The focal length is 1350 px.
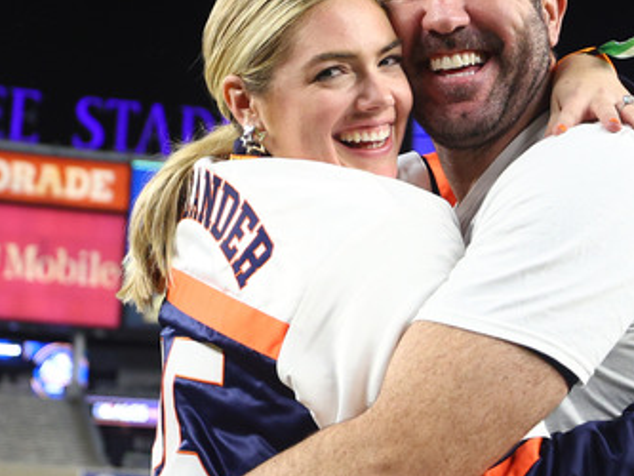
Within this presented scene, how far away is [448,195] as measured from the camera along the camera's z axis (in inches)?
108

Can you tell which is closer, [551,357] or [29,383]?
[551,357]

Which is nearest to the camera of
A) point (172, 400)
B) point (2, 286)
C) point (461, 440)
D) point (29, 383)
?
point (461, 440)

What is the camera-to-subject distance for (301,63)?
7.54ft

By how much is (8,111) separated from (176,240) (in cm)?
4565

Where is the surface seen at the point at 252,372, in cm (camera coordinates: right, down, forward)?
(-9, 18, 183)

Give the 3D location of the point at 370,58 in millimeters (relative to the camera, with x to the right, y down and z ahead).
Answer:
(93, -312, 2354)

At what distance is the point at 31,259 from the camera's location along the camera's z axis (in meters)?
39.9

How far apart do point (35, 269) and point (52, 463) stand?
579 cm

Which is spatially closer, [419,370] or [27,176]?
[419,370]

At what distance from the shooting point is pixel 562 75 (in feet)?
8.52

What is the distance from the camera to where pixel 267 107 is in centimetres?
232

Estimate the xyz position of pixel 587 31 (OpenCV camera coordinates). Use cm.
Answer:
(945, -724, 4692)

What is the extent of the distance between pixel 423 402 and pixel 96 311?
39.7m

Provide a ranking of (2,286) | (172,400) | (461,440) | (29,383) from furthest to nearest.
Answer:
(29,383)
(2,286)
(172,400)
(461,440)

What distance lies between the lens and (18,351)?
46.5 meters

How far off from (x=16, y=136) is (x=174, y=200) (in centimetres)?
4458

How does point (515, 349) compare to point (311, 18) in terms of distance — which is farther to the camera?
point (311, 18)

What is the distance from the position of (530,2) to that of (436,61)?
0.25 m

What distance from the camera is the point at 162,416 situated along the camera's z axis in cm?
206

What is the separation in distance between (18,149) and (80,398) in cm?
858

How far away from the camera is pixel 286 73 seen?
229 cm

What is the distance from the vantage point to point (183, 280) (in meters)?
2.02
